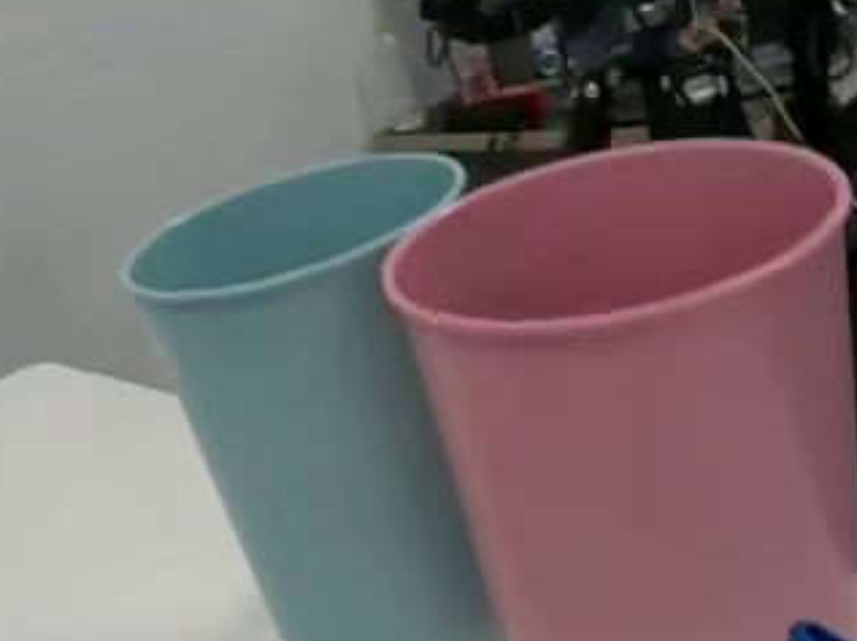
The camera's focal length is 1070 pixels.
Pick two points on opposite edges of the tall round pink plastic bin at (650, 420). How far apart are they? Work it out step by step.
Real size ~ 13.8 cm
Edge pixels: (460, 487), (854, 473)
Size in pixels = sqrt((854 - 460)**2 + (487 - 473)**2) = 394 px
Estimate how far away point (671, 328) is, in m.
0.31
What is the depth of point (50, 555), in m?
0.72
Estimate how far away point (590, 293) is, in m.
0.46
